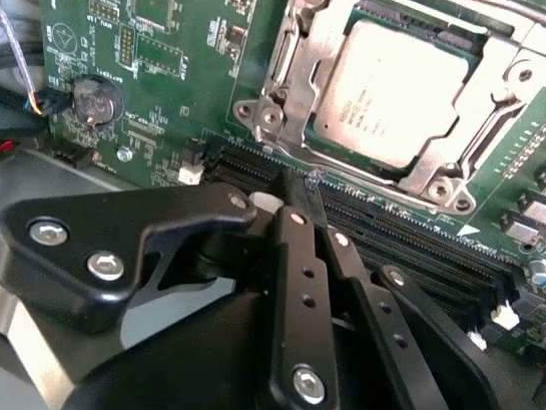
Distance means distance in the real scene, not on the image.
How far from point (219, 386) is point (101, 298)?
25mm

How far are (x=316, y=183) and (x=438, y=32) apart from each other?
0.067m

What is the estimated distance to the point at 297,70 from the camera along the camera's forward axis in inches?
5.53

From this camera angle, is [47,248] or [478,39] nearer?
[47,248]

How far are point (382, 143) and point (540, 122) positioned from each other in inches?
2.00

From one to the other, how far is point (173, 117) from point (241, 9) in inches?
2.20

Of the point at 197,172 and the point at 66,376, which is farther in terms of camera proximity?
the point at 197,172

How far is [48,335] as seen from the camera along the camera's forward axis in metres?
0.065

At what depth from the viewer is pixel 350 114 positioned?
142 mm

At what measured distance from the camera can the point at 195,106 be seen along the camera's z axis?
0.168 meters

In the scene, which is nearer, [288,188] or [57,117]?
[288,188]

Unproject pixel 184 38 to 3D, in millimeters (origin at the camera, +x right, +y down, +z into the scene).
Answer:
(-34, -64, 153)

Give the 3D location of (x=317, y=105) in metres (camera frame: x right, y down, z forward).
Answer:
(0.016, -0.036, 0.145)

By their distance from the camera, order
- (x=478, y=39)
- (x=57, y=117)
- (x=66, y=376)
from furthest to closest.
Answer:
(x=57, y=117) → (x=478, y=39) → (x=66, y=376)

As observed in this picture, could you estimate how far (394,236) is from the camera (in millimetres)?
174

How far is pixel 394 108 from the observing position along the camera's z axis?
0.449 ft

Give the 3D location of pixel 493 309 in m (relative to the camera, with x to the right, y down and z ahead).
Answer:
(0.091, 0.043, 0.164)

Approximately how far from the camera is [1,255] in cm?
6.7

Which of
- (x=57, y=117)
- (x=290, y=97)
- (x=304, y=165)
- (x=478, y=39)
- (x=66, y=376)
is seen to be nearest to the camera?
(x=66, y=376)

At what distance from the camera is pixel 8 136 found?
0.613ft

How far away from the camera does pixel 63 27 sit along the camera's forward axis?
165mm

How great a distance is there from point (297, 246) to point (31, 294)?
0.060 m

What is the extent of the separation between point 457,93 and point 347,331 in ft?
0.284
